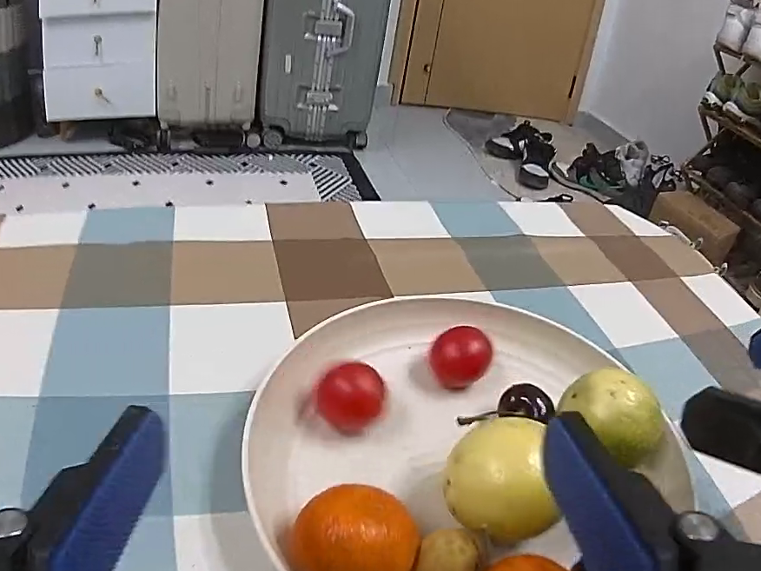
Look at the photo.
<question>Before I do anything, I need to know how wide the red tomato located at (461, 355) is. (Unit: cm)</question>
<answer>For the red tomato located at (461, 355), the width is 3.1 cm.</answer>
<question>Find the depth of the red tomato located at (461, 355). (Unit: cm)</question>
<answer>Measured from the camera, the red tomato located at (461, 355) is 25.0 cm away.</answer>
